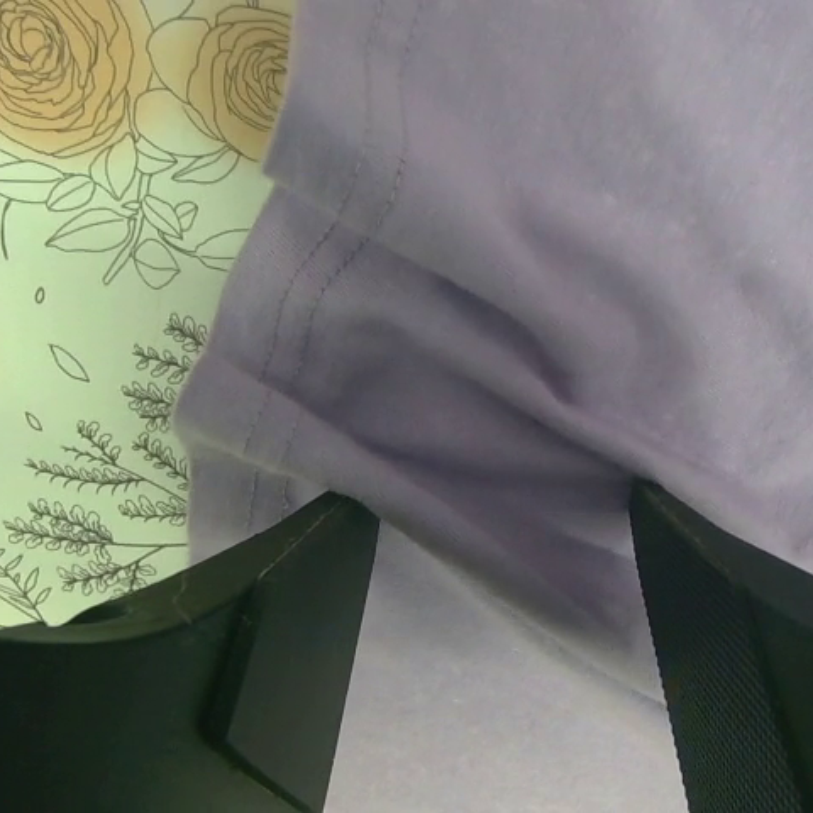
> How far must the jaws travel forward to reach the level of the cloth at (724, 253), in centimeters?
2.5 cm
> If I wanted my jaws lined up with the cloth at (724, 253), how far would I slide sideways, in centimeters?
right 4.4 cm
